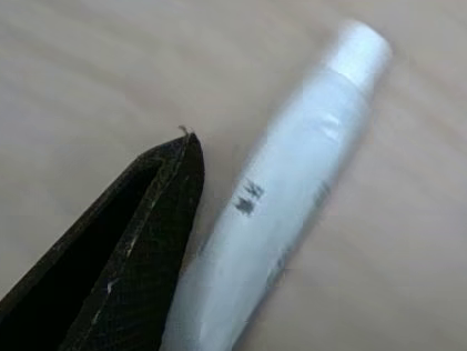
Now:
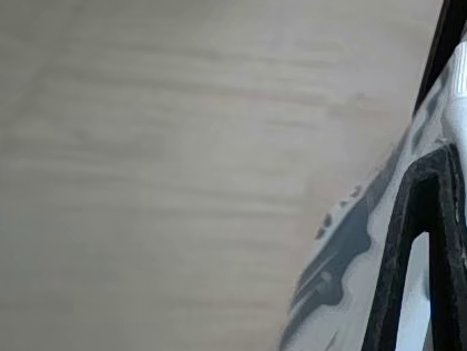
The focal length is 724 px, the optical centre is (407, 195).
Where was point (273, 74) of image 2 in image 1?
out of view
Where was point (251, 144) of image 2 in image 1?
out of view
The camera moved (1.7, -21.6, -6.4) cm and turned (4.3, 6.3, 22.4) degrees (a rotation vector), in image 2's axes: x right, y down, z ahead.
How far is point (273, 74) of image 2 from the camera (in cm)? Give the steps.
Match in image 1: out of view, so can't triangulate
Depth ≈ 33.5 cm
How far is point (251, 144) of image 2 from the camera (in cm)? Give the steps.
Match in image 1: out of view, so can't triangulate
Depth ≈ 31.7 cm
